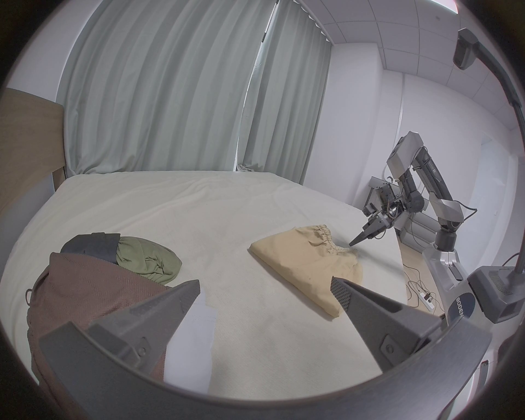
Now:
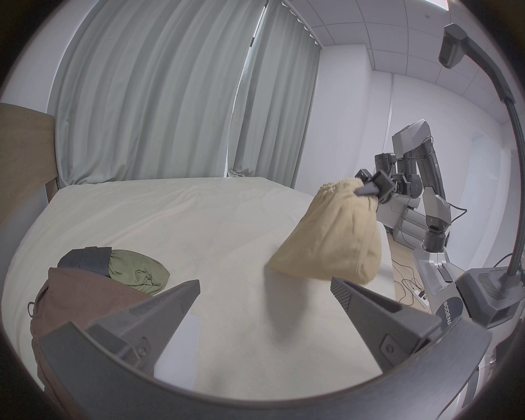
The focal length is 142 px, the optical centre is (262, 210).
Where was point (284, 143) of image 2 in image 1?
[294, 139]
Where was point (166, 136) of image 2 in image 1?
[177, 128]
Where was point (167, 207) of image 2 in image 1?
[178, 198]
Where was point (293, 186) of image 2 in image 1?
[302, 182]
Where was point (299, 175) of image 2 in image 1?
[308, 171]
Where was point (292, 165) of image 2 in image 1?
[301, 161]
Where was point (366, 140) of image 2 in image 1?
[376, 139]
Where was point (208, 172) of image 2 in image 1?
[218, 166]
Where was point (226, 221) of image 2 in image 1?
[239, 213]
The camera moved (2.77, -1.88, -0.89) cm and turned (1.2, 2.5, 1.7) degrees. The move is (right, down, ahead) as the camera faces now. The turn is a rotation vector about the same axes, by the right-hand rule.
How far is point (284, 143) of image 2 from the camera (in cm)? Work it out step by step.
In image 1: (294, 139)
Lens distortion: too large to triangulate
Estimated depth: about 186.4 cm
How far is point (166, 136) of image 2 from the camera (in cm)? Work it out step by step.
In image 1: (177, 128)
Lens distortion: too large to triangulate
Estimated depth: about 88.0 cm
